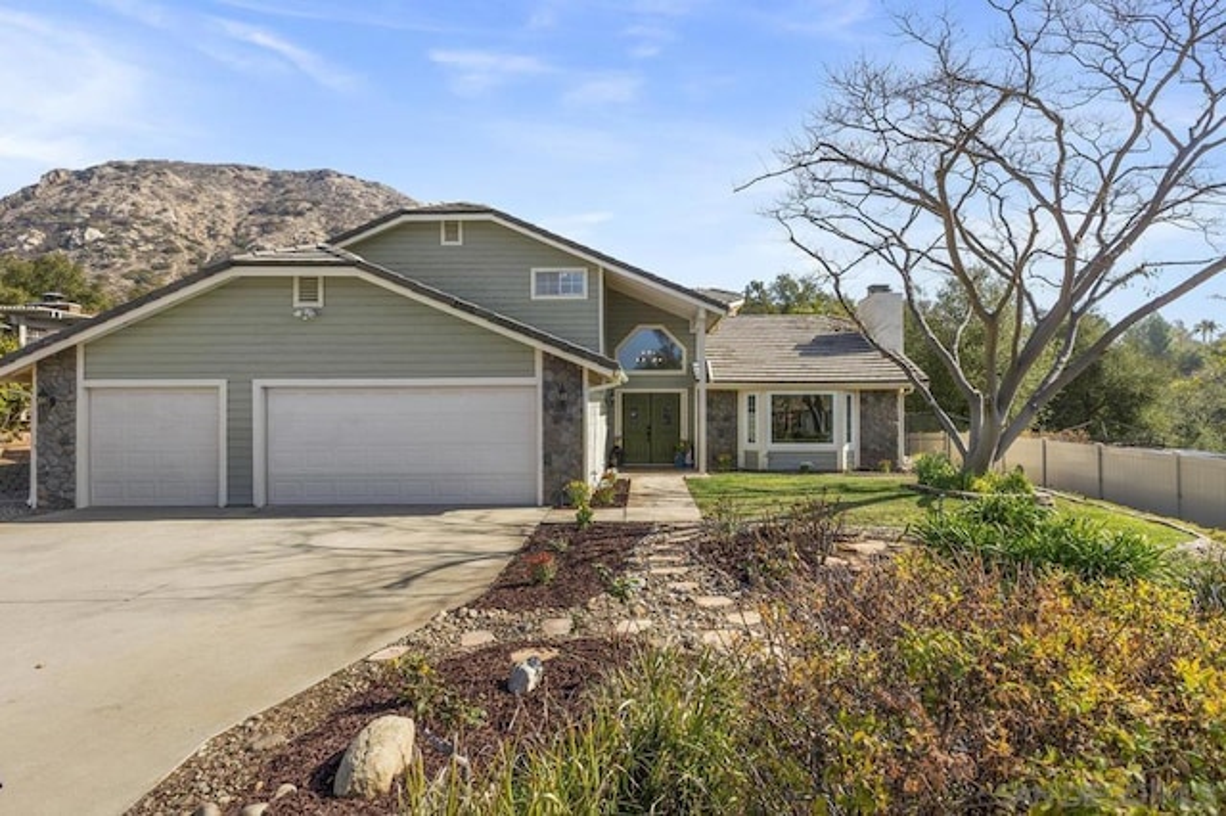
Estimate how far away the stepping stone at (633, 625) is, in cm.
535.9
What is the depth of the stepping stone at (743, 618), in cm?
566.8
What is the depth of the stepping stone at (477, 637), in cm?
535.7
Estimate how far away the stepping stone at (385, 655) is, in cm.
504.3
